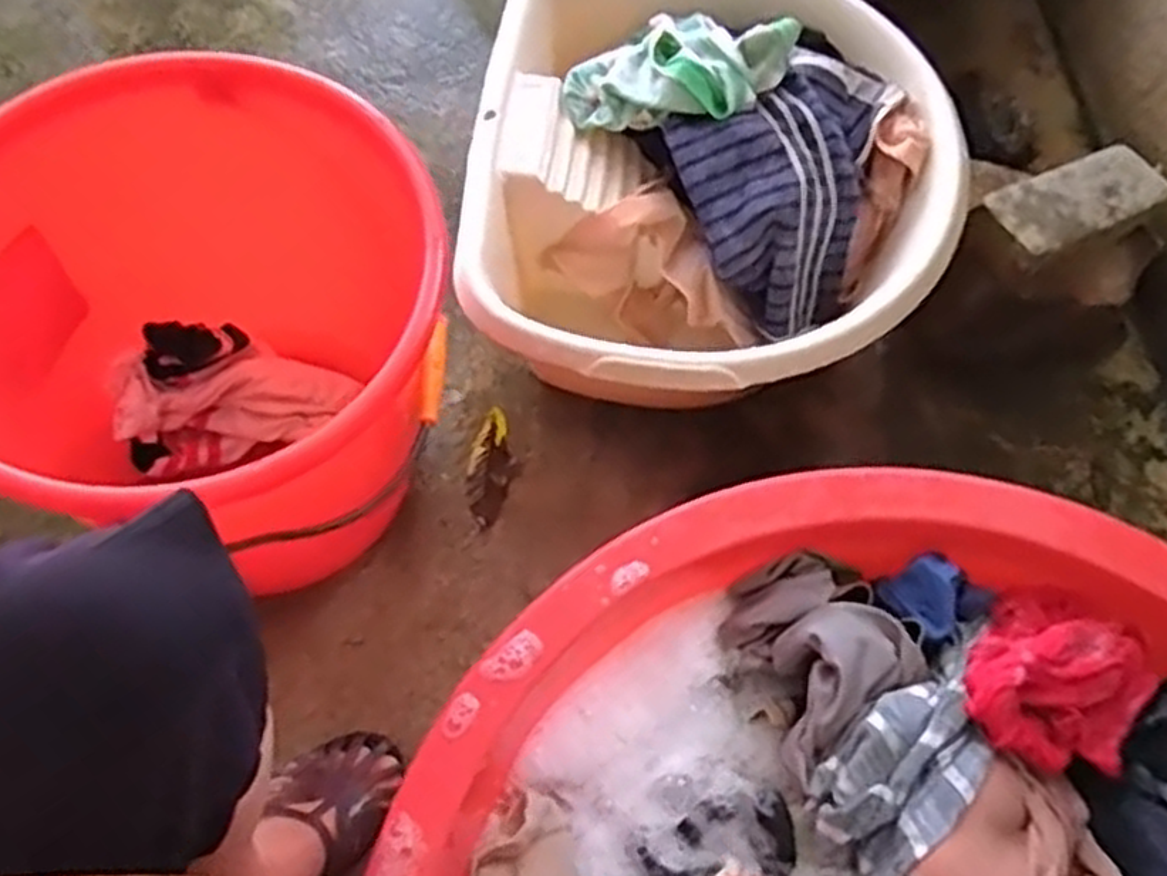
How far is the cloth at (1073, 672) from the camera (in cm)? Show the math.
Endpoints: (971, 646), (1134, 721)
Actual span ≈ 11.9 cm
Apparent span = √((1134 − 971)² + (721 − 646)²) = 179 px
Focal length ≈ 970 px
Depth = focal length × actual span ÷ apparent span = 970 × 11.9 ÷ 179 = 64.5 cm
